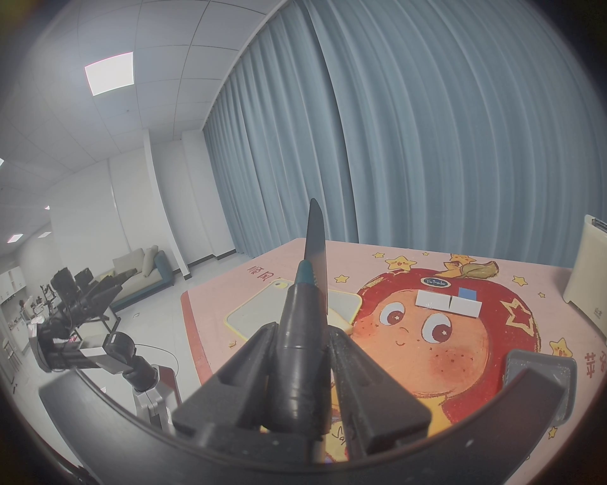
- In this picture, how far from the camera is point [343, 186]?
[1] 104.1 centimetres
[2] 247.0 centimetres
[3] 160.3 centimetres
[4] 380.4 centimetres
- 1
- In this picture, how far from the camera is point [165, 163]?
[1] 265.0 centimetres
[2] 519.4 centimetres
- 1
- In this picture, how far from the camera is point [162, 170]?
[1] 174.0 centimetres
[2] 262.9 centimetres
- 2
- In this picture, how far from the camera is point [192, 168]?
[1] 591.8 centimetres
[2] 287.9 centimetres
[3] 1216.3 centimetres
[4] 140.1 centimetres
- 2
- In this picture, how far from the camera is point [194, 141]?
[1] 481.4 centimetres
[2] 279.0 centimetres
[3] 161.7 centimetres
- 2
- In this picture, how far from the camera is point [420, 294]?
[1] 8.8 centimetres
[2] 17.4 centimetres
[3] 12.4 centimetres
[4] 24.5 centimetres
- 4
